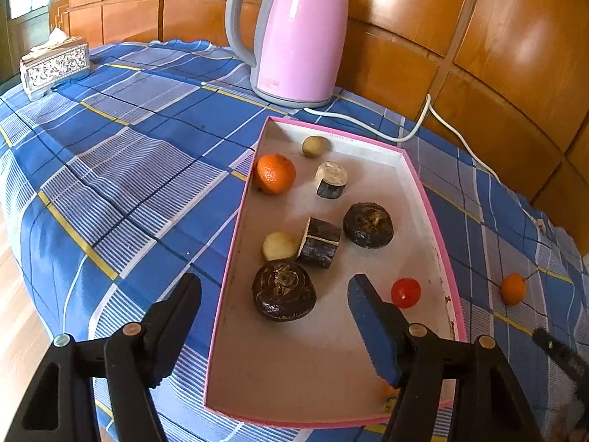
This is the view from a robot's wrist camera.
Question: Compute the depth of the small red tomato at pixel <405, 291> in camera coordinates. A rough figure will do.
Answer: About 7 in

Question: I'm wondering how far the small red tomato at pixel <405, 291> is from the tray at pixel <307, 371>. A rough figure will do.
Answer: About 4 in

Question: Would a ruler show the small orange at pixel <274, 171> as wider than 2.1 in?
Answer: No

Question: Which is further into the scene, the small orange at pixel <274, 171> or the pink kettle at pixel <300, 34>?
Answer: The pink kettle

